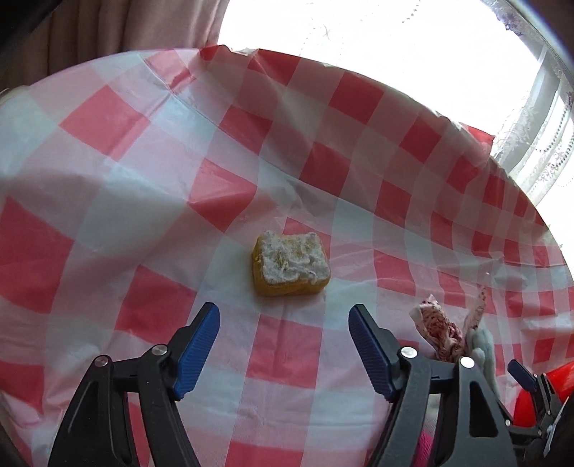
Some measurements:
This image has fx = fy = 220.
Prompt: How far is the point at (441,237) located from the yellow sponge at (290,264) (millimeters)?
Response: Close to 279 mm.

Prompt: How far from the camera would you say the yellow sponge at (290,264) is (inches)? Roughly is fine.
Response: Maybe 7 in.

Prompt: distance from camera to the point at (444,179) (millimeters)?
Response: Its depth is about 268 mm.

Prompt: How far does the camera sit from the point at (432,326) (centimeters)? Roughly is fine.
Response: Roughly 16 cm.

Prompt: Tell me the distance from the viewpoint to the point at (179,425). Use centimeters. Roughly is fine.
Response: It's roughly 4 cm from the lens.

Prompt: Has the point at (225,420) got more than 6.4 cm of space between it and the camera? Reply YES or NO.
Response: YES

